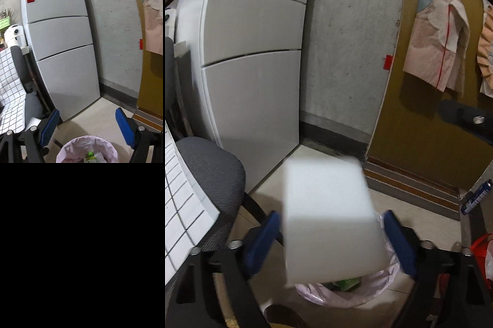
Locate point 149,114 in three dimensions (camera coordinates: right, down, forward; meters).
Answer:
(0.628, 0.296, 0.635)

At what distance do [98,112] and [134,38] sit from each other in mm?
737

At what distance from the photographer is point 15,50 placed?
47.8 cm

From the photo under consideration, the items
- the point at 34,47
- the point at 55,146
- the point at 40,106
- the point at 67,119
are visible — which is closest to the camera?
the point at 40,106

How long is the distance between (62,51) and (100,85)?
627mm

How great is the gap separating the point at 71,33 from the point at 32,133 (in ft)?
2.265

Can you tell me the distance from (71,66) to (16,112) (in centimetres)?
49.9

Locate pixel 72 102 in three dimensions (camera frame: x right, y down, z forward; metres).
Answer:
(-0.085, 0.190, 0.799)

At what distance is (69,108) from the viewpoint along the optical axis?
2.612 ft

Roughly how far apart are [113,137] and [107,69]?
2.092 ft

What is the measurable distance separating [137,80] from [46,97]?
80.5 centimetres

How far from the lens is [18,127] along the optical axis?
247 millimetres

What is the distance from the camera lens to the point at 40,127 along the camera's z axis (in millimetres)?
72

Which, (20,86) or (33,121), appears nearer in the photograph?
(33,121)

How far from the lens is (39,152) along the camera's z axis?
44 mm

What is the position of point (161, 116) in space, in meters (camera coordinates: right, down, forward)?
(0.720, 0.307, 0.544)

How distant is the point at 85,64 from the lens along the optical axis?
0.774m

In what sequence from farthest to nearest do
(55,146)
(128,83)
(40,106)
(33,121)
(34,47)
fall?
(128,83) → (55,146) → (34,47) → (40,106) → (33,121)

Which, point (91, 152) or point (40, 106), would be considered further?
point (91, 152)

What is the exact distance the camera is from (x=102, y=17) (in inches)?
25.57

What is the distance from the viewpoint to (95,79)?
0.895 m

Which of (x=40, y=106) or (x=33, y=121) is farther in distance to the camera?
(x=40, y=106)

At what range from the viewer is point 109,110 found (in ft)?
2.772
